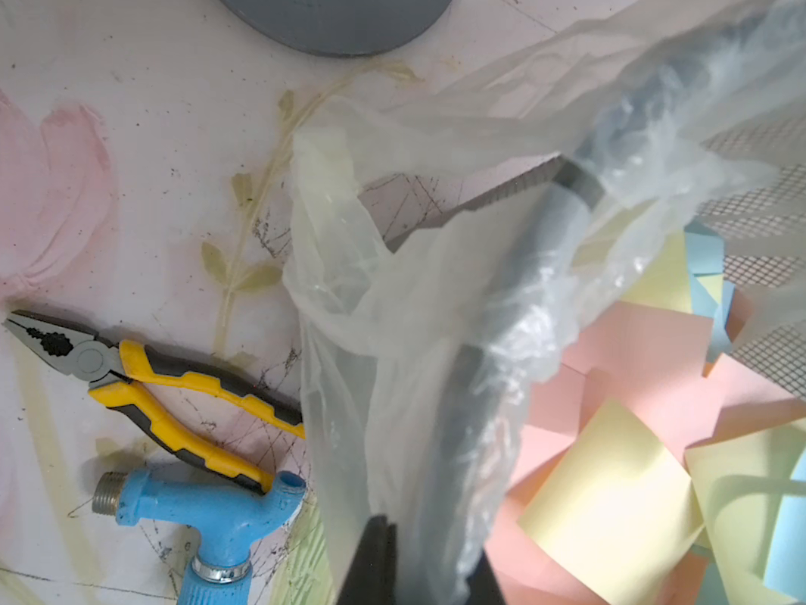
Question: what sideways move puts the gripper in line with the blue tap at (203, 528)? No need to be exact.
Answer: Just about 12 centimetres left.

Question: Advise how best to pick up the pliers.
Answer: Grip them by the handles.

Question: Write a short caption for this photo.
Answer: Tools beside a lined bin of paper notes

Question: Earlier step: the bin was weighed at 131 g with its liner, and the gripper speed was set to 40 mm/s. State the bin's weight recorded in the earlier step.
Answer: The bin was weighed at 131 g with its liner.

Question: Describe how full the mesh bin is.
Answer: The mesh bin holds a lot of loose paper notes.

